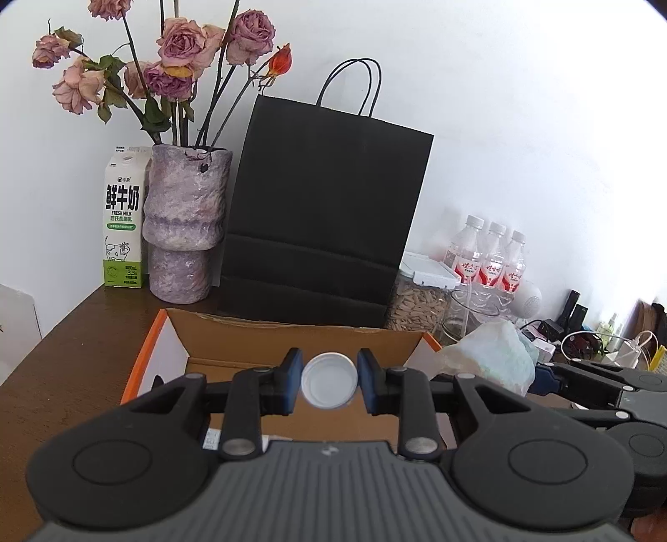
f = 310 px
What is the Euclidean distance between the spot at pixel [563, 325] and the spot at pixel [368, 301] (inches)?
Best guess: 23.6 in.
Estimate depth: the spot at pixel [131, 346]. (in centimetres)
Roughly 33.1 cm from the viewpoint.
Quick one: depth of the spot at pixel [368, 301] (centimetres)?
Around 47.2 cm.
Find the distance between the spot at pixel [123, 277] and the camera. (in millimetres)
Roughly 439 mm from the viewpoint.
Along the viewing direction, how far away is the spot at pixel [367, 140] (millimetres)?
393 mm, roughly.
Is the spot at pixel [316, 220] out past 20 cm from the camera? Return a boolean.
true
